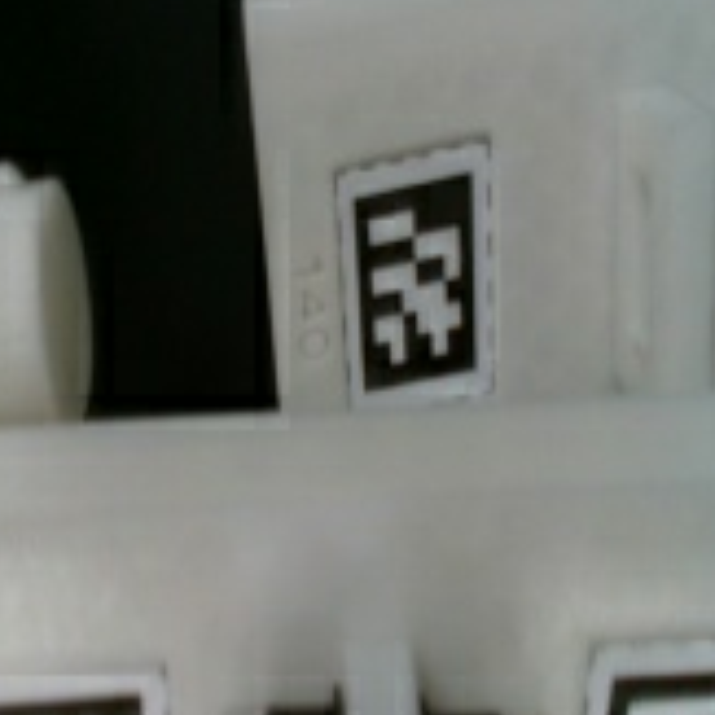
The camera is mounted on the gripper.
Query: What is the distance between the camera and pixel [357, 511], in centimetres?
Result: 7.0 centimetres.
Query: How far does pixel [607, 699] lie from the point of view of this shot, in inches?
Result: 3.0 inches.
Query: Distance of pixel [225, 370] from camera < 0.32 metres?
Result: Yes.
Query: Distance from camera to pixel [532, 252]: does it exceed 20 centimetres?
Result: No.
